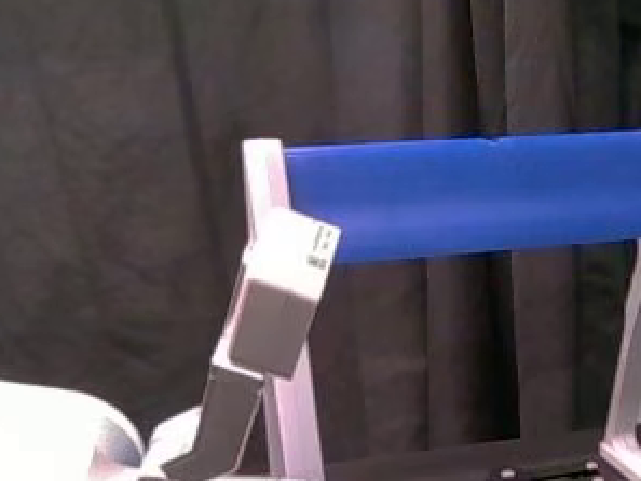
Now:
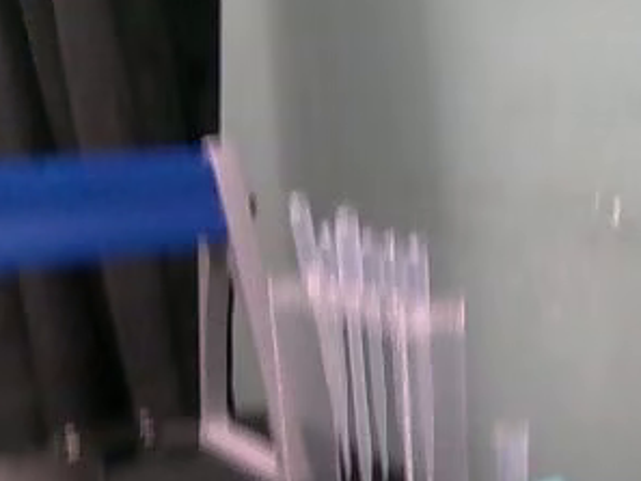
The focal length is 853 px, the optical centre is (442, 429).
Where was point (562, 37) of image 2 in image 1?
out of view
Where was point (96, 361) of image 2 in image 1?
[487, 344]
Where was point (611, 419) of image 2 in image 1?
out of view
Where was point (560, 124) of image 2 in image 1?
out of view
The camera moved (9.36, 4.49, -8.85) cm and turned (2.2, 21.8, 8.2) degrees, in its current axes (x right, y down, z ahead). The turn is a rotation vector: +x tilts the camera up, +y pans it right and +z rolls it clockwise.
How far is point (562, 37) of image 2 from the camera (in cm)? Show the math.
Match in image 1: out of view, so can't triangulate
Depth: about 82.2 cm
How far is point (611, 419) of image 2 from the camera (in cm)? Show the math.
Match in image 1: out of view, so can't triangulate
Depth: about 91.2 cm
